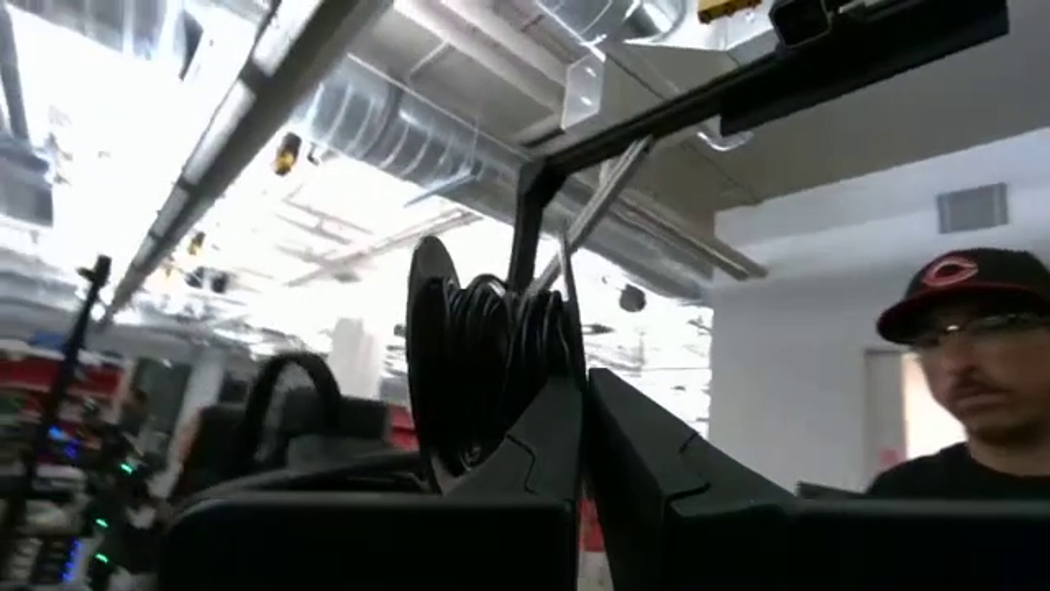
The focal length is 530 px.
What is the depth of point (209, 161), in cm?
220.6
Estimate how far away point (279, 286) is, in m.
5.29
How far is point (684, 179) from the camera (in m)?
3.67
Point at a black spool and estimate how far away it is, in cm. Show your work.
Location: (494, 339)
Opposite edges: (409, 366), (582, 349)
Apparent size = √((582 - 409)² + (366 - 349)²) = 174 px
Physical size ≈ 3.7 cm
Distance from the camera = focal length × physical size / apparent size = 530 × 3.7 / 174 = 11.3 cm
